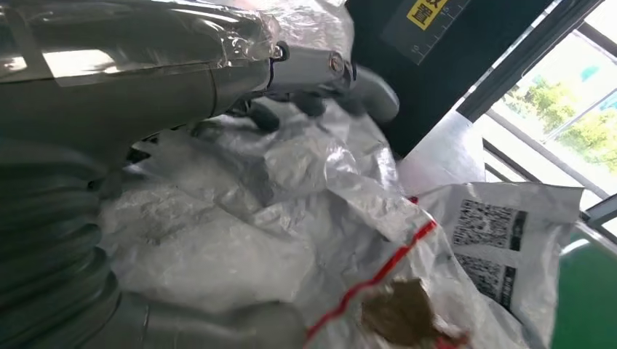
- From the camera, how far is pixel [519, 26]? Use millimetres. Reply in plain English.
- Its depth is about 240 millimeters.
